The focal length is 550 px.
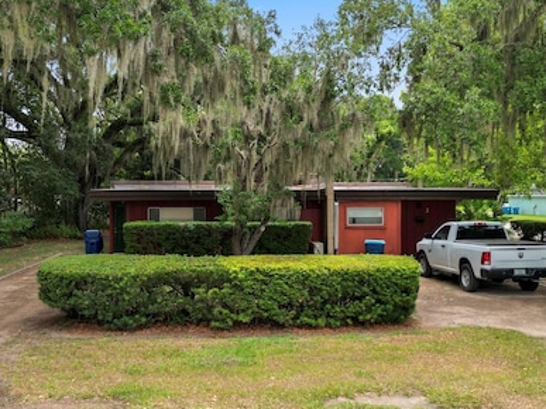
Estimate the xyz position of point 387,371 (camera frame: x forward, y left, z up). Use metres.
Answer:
(6.12, -1.24, -1.83)

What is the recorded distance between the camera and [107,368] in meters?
6.06

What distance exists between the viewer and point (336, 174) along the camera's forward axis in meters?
11.1

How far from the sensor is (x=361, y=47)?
10.1 m

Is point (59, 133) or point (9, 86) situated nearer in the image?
point (9, 86)

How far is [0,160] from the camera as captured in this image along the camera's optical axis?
25.6m

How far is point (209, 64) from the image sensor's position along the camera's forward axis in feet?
36.2

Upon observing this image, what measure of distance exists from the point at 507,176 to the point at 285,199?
1530 centimetres

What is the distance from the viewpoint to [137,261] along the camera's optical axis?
29.2 ft

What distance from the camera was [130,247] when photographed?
15424 mm

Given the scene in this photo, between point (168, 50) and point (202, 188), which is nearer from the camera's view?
point (168, 50)

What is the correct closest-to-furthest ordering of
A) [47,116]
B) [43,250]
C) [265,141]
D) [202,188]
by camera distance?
1. [265,141]
2. [202,188]
3. [43,250]
4. [47,116]

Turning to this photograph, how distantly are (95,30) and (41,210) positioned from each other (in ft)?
66.8

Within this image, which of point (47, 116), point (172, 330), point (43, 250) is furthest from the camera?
point (47, 116)

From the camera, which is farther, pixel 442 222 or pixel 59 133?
pixel 59 133

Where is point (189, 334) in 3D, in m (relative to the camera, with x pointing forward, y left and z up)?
(7.90, 1.20, -1.88)

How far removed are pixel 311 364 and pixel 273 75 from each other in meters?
5.64

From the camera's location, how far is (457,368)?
6322mm

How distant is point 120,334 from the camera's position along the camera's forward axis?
783cm

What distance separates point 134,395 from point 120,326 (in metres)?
3.01

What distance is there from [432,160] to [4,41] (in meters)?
20.7

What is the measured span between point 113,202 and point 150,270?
35.1 ft

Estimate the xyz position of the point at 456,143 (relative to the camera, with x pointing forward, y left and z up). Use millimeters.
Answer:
(12316, -3983, 1340)
